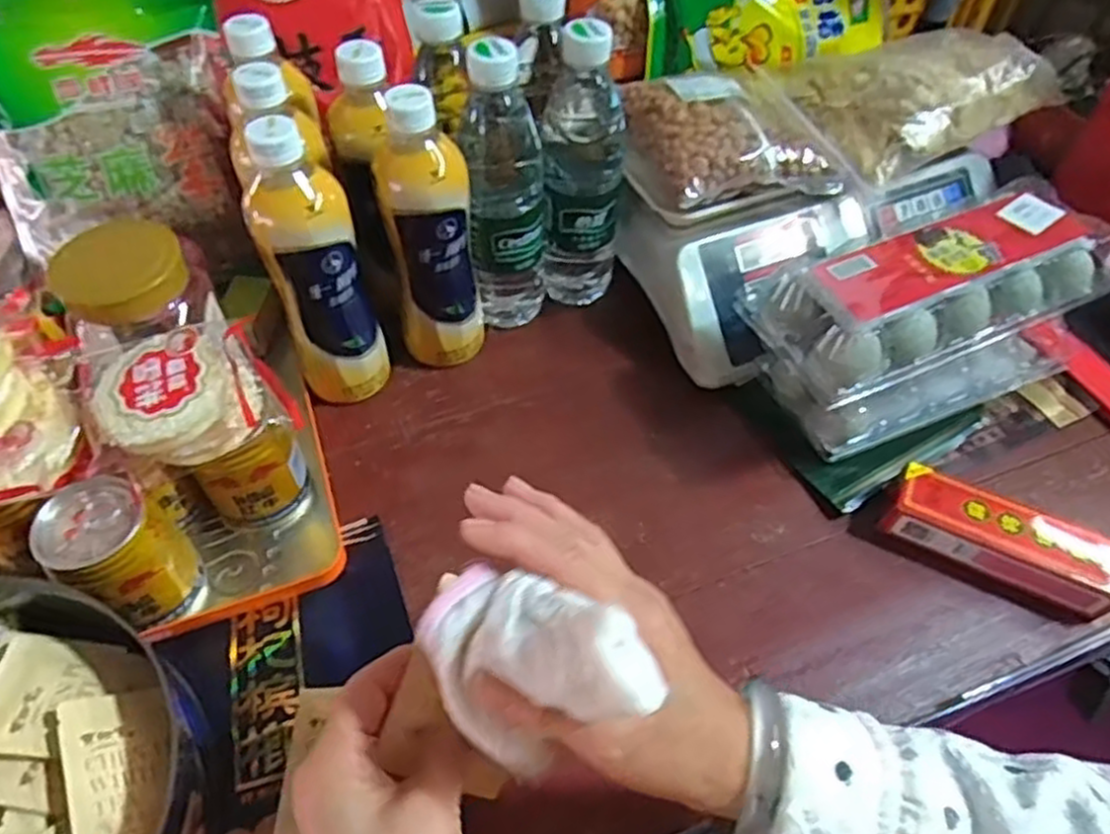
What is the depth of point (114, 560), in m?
0.40
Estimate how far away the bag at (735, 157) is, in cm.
54.8
